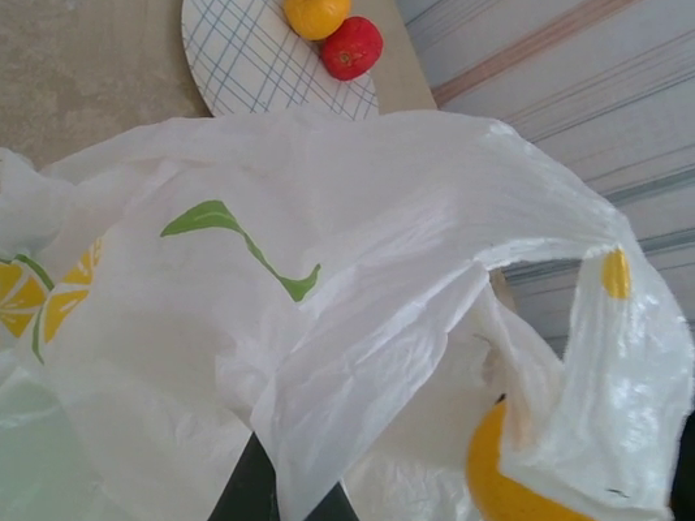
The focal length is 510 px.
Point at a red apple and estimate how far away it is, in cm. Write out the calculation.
Position in the image: (352, 51)
Opposite edges: (329, 72), (375, 26)
Size in the image = sqrt((375 - 329)^2 + (72 - 26)^2) = 65 px
True size ≈ 6.5 cm
Depth = focal length * true size / size in the image = 510 * 6.5 / 65 = 51.0 cm
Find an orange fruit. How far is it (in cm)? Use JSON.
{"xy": [316, 1], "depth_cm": 49.2}
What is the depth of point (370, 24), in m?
0.53
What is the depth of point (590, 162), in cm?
65.4
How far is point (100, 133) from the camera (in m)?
0.38
